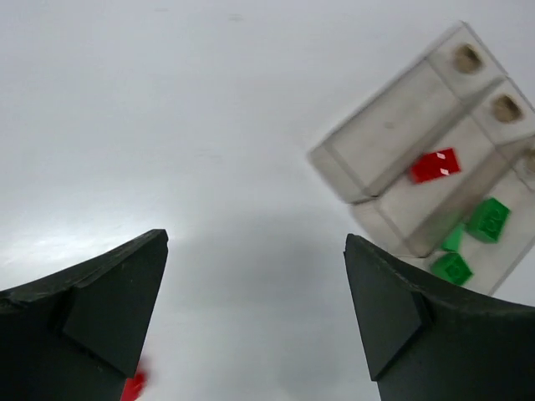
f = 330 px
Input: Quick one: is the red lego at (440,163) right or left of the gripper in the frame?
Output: Right
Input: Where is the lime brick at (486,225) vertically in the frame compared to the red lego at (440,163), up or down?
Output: Down
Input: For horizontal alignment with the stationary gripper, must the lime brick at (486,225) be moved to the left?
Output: Yes
